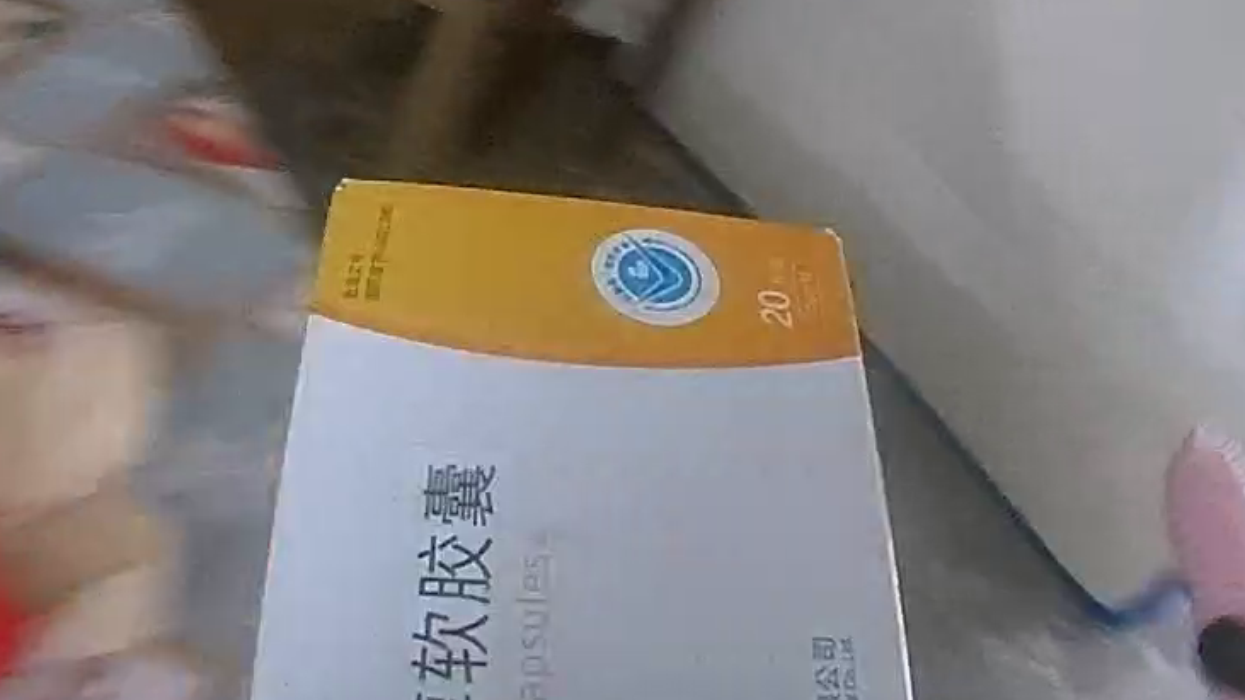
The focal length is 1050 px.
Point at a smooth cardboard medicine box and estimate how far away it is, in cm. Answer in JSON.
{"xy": [585, 682], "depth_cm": 10.2}
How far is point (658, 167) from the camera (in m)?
1.818
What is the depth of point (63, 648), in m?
0.256
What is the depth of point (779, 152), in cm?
173.9
